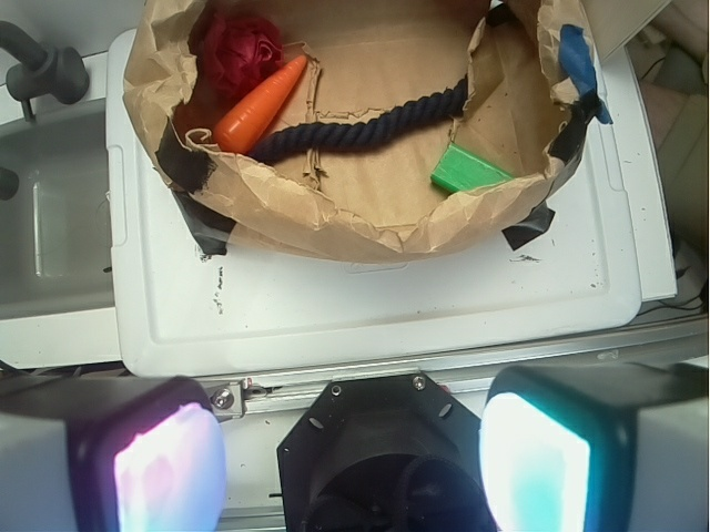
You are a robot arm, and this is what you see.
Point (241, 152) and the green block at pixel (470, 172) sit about 168 mm from each other.
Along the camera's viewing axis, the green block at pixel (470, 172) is 257 mm out.
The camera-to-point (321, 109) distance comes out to 285 mm.
